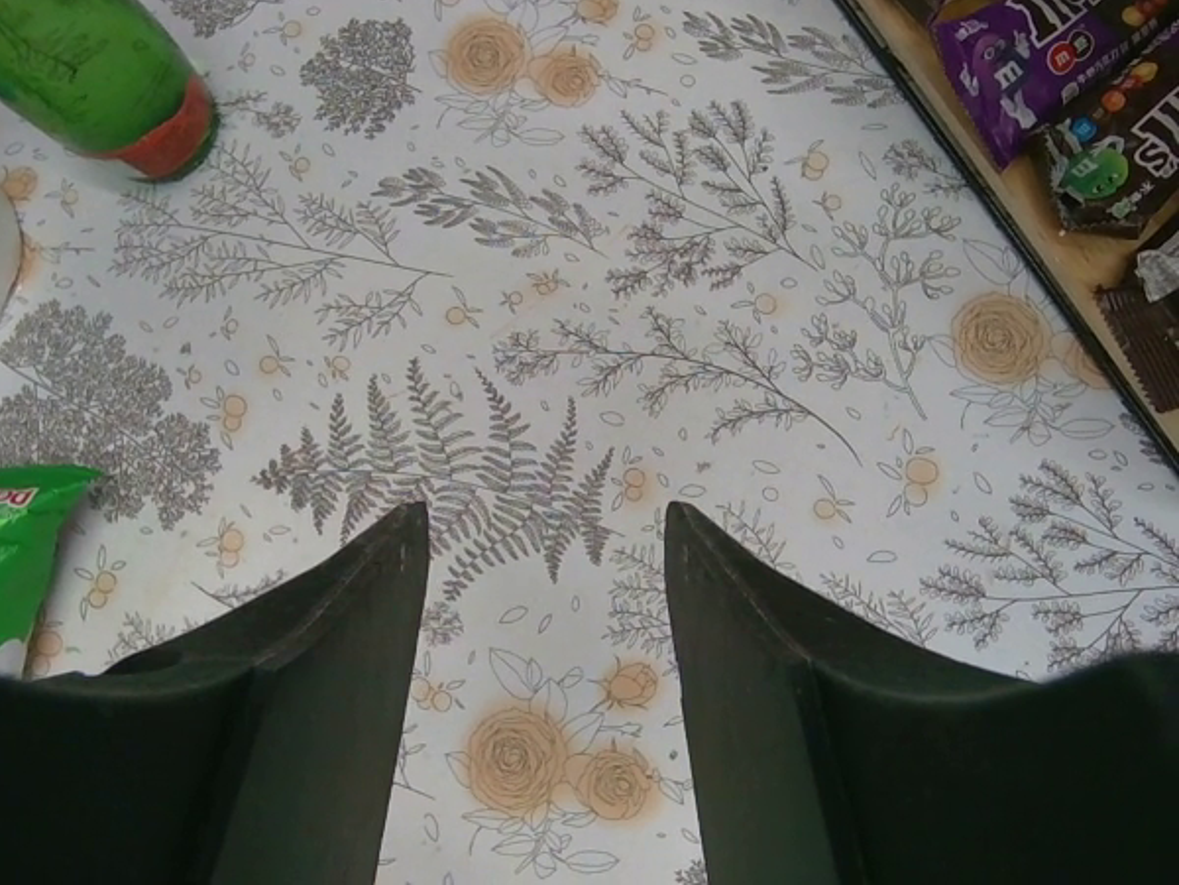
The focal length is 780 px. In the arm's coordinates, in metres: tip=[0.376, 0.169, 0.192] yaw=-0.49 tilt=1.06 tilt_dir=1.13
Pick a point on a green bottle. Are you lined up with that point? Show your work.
Green bottle: pixel (36, 20)
Spot straight below the gripper: (592, 547)
Gap right in the image ≈ -0.189 m
Gap up in the image ≈ 0.179 m
Image right, in the arm's axes = (cos(yaw), sin(yaw)) = (cos(-0.49), sin(-0.49)) = (0.882, -0.471)
Image up, in the arm's axes = (-sin(yaw), cos(yaw)) = (0.471, 0.882)
Move = gap right × image right + gap up × image up = -0.189 × (0.882, -0.471) + 0.179 × (0.471, 0.882) = (-0.082, 0.247) m
New position = tip + move = (0.376, 0.169) + (-0.082, 0.247) = (0.294, 0.416) m
Length of the move = √((-0.082)² + 0.247²) = 0.260 m
Lined up (within 0.02 m)? 0.260 ≥ 0.02, so no
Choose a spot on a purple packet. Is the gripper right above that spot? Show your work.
Purple packet: pixel (1018, 58)
Spot straight below the gripper: (592, 547)
Gap right in the image ≈ 0.171 m
Gap up in the image ≈ 0.187 m
Image right, in the arm's axes = (cos(yaw), sin(yaw)) = (cos(-0.49), sin(-0.49)) = (0.882, -0.471)
Image up, in the arm's axes = (-sin(yaw), cos(yaw)) = (0.471, 0.882)
Move = gap right × image right + gap up × image up = 0.171 × (0.882, -0.471) + 0.187 × (0.471, 0.882) = (0.239, 0.084) m
New position = tip + move = (0.376, 0.169) + (0.239, 0.084) = (0.615, 0.253) m
Length of the move = √(0.239² + 0.084²) = 0.253 m
Lined up (within 0.02 m)? 0.253 ≥ 0.02, so no
